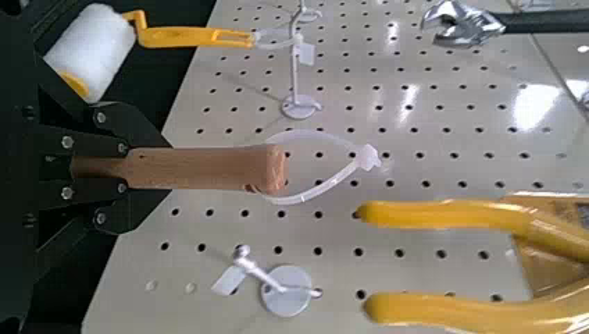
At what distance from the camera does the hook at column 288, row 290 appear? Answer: 0.200 metres.
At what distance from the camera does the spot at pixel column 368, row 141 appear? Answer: 0.271 metres.
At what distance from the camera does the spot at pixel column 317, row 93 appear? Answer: 0.311 metres.
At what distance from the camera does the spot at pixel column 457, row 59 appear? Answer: 0.329 metres.
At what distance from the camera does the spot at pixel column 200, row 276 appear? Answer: 0.212 metres.
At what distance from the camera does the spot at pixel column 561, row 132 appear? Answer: 0.264 metres.
